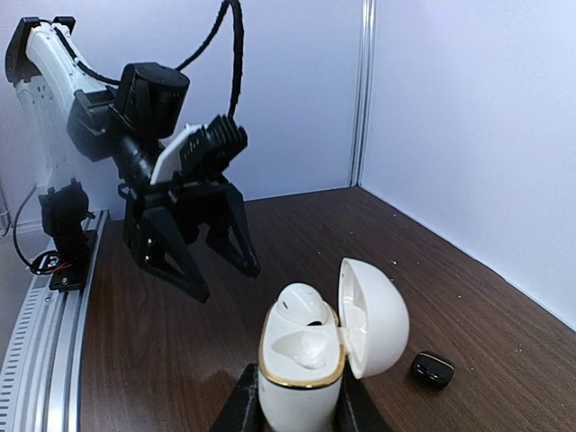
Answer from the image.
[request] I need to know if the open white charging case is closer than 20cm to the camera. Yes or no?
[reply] yes
